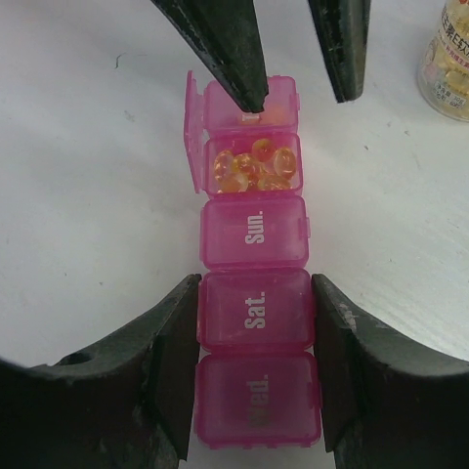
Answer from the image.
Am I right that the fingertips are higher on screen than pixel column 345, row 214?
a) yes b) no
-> b) no
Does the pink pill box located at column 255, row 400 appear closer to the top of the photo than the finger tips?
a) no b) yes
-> a) no
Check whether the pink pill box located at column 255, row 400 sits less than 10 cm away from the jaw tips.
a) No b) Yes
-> b) Yes
